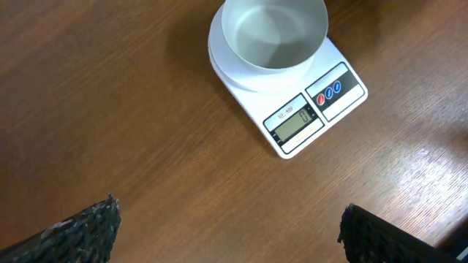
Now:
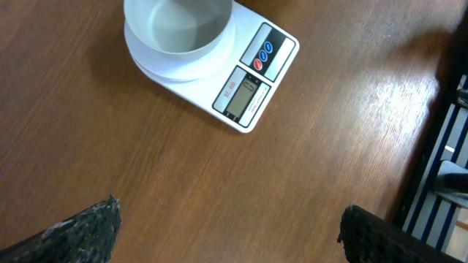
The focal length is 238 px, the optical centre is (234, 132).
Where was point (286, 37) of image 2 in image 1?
[357, 84]
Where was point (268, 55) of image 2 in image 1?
[334, 94]
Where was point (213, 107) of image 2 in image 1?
[264, 123]
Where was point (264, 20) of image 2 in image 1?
[343, 60]
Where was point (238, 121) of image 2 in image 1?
[281, 145]
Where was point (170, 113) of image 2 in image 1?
[221, 112]
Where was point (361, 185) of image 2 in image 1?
hidden
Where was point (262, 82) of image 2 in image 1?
[317, 118]
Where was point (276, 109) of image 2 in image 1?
[320, 147]
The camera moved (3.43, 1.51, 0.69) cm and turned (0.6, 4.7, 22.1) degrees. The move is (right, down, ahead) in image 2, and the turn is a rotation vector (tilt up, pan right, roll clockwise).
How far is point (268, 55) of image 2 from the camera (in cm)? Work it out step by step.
Match in image 1: (334, 94)
Lens distortion: small
Corrected for the turn = (334, 94) rotated by (-0.6, -4.7, -22.1) degrees = (292, 67)
Parallax in x = 292 - 268 = 24 px
Pixels from centre = 292 - 234 = 58 px
Depth = (focal length × move right - pixels from centre × move ahead) / parallax = (238 × 3.43 - 58 × 0.69) / 24 = (816.34 - 40.02) / 24 = 776.32 / 24 = 32.3 cm
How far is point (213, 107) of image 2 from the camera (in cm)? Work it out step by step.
Match in image 1: (264, 123)
Lens distortion: small
Corrected for the turn = (264, 123) rotated by (-0.6, -4.7, -22.1) degrees = (240, 119)
Parallax in x = 240 - 213 = 27 px
Pixels from centre = 240 - 234 = 6 px
Depth = (focal length × move right - pixels from centre × move ahead) / parallax = (238 × 3.43 - 6 × 0.69) / 27 = (816.34 - 4.14) / 27 = 812.2 / 27 = 30.1 cm
